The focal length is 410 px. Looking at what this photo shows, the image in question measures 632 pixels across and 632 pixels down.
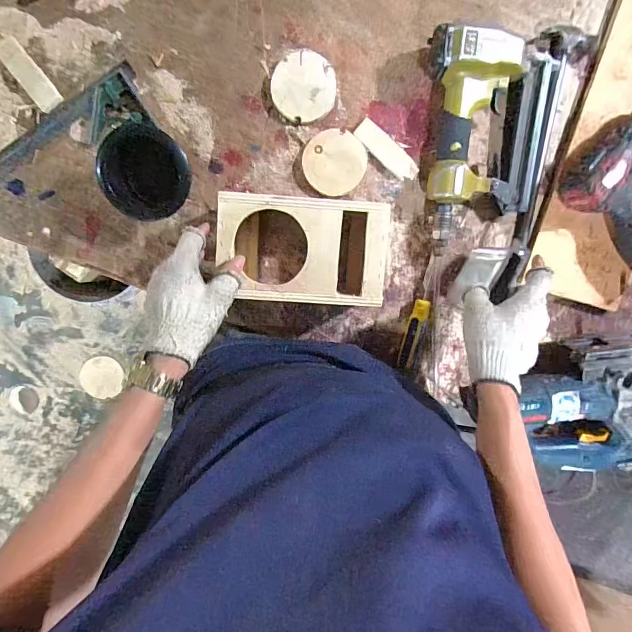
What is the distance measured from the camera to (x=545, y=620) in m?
0.325

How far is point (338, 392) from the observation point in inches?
13.88

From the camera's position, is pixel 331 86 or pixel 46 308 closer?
pixel 331 86

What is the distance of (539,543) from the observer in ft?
1.175

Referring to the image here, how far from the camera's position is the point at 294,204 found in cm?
45.8

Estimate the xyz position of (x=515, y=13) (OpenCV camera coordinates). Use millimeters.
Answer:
(250, -379, 511)

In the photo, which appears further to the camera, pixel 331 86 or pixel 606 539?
pixel 606 539

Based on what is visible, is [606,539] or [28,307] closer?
[28,307]

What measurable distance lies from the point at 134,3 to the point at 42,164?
8.81 inches

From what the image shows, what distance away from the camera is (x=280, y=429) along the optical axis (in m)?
0.304

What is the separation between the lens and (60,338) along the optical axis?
4.085ft

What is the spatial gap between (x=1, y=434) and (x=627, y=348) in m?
1.612

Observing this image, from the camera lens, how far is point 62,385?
127.6 cm

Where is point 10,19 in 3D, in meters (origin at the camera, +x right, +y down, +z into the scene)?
(-0.355, -0.343, 0.472)

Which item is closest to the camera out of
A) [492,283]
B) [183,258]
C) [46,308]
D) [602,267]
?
[183,258]

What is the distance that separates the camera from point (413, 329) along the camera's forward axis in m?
0.551

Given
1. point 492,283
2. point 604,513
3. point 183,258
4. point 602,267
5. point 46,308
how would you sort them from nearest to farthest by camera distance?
point 183,258, point 492,283, point 602,267, point 46,308, point 604,513

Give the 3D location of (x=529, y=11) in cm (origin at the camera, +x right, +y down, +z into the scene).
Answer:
(26.8, -38.3, 51.2)

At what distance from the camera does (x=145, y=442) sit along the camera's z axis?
1.224 ft

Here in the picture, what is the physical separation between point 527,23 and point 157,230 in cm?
54.0

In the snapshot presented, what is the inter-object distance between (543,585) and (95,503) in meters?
0.378

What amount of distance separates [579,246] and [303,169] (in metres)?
0.384

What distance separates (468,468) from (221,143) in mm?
465
